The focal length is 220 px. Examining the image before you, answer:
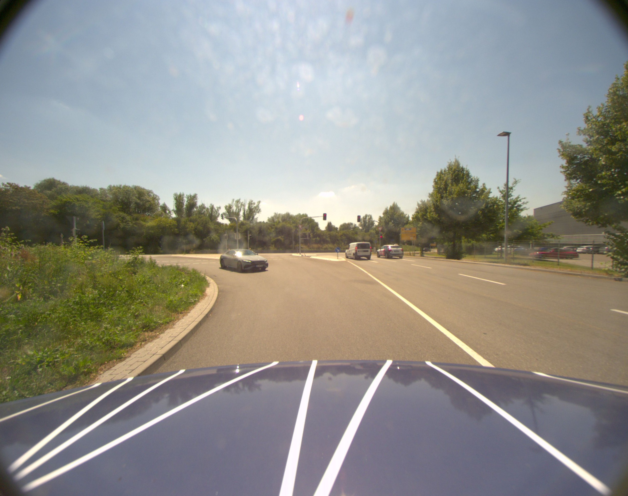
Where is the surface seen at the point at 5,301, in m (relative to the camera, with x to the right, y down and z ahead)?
(-5.88, 0.97, 4.19)

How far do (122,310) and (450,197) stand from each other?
2355 cm

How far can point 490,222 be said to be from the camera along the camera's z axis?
21199 millimetres

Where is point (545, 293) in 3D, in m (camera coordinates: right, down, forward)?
(6.87, 1.29, 6.58)

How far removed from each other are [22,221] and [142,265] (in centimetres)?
3676

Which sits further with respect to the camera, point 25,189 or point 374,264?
point 25,189

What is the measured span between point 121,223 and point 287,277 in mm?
43536

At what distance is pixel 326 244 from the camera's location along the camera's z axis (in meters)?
69.3

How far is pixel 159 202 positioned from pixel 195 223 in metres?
18.1

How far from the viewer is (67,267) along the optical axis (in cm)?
591

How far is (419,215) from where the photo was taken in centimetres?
2522

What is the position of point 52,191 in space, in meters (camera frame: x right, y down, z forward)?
(-58.62, -13.06, 49.16)

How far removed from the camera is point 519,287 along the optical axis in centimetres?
754

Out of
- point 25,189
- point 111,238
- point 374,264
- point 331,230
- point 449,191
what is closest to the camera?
point 374,264

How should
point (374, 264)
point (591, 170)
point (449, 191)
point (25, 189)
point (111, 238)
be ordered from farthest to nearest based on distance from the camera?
point (111, 238) > point (25, 189) > point (449, 191) > point (374, 264) > point (591, 170)

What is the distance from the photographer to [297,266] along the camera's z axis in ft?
58.0

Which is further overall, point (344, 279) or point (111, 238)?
point (111, 238)

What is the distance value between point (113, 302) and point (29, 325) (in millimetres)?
1420

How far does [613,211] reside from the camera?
7.95 metres

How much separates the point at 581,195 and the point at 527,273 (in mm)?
3757

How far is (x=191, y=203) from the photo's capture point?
5380 cm

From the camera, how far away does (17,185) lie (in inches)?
1255
